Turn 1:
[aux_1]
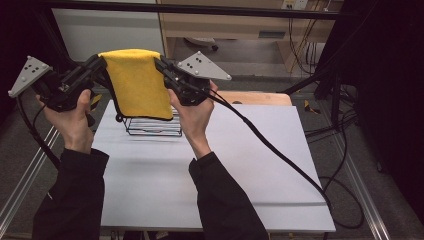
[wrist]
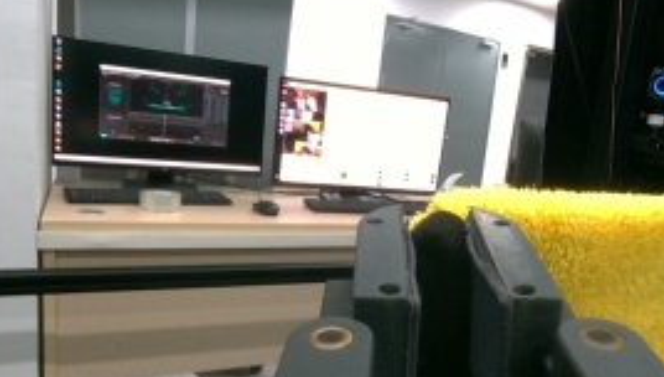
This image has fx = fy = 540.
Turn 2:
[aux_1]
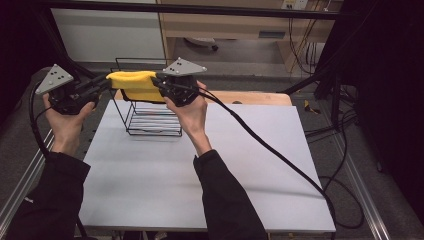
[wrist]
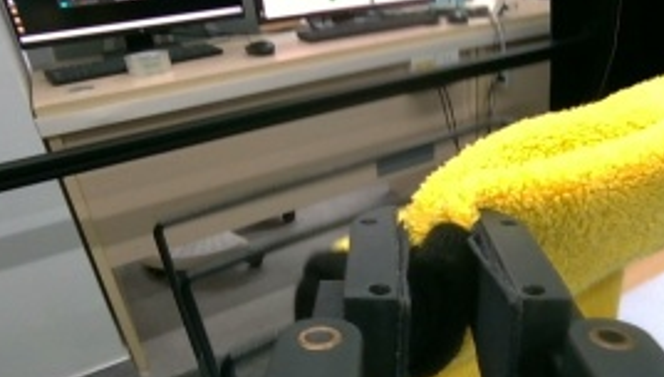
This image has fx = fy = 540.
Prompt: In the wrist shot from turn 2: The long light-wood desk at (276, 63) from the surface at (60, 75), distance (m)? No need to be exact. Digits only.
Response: 0.5

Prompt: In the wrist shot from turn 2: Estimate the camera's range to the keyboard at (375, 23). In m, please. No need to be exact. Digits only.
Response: 1.7

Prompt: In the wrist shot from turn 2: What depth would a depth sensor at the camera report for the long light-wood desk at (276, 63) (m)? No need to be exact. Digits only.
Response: 1.4

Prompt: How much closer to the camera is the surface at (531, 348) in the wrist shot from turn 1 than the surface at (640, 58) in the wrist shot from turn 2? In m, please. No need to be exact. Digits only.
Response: 1.4

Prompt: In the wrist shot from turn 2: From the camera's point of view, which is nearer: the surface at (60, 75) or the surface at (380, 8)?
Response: surface at (60, 75)

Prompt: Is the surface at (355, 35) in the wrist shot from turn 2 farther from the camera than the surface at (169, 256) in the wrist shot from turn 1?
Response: yes

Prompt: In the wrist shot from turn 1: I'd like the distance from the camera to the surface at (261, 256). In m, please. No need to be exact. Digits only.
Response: 1.4

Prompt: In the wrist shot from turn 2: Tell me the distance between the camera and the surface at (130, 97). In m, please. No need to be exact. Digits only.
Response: 1.2

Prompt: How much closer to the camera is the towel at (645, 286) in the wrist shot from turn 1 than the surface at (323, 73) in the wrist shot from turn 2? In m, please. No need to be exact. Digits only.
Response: 1.3

